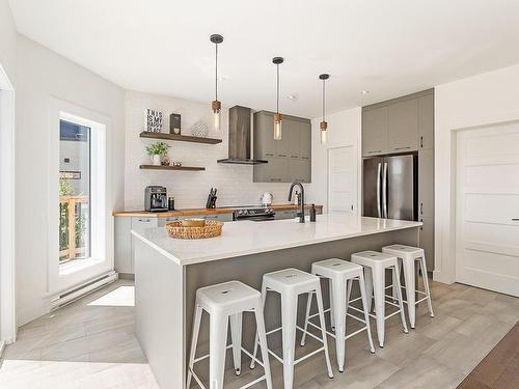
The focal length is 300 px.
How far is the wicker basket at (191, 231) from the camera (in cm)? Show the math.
Endpoints: (166, 231), (222, 228)
Actual size ~ 38.6 cm
Apparent size = sqrt((222 - 166)**2 + (231 - 228)**2) = 56 px
Depth = focal length * actual size / apparent size = 300 * 38.6 / 56 = 206.8 cm
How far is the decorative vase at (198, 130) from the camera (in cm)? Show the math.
Endpoints: (191, 128), (208, 128)
Actual size ~ 26.7 cm
Apparent size = 208 - 191 = 17 px
Depth = focal length * actual size / apparent size = 300 * 26.7 / 17 = 471.2 cm
